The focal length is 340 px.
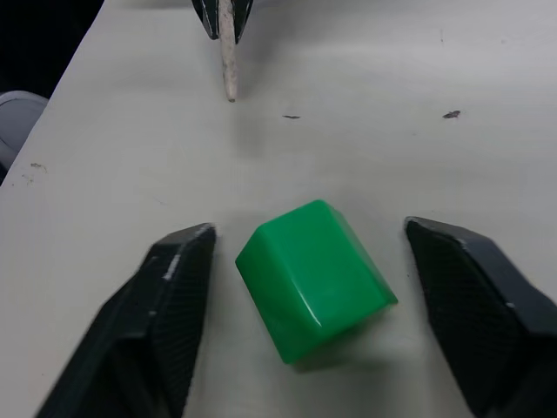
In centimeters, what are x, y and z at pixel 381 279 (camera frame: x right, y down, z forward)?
(2.6, 1.8, 8.5)

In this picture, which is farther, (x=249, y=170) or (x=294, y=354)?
(x=249, y=170)

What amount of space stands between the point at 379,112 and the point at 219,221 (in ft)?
0.23

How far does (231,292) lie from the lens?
0.10 metres

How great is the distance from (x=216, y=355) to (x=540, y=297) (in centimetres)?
7.2

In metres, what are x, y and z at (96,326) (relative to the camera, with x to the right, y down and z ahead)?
(-0.034, 0.022, 0.063)

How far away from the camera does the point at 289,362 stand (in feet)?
0.26

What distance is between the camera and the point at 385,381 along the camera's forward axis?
3.25 inches

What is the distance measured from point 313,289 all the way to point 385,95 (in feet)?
0.29

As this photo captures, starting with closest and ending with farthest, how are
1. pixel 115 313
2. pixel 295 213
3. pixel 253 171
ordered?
pixel 115 313 < pixel 295 213 < pixel 253 171

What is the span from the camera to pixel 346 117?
0.412 ft

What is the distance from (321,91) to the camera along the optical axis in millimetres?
132

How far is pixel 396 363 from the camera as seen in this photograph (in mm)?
85

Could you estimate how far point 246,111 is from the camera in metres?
0.13

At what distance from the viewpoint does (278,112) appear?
128mm

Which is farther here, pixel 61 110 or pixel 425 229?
pixel 61 110

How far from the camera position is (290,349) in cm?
7.7

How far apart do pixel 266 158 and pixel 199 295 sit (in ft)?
0.18

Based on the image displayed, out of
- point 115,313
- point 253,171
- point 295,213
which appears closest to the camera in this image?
point 115,313

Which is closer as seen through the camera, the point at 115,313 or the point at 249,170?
the point at 115,313

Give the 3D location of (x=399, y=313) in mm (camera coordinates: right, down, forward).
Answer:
(32, 28, 90)

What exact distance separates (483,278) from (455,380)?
34mm

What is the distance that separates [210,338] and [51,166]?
9.1cm
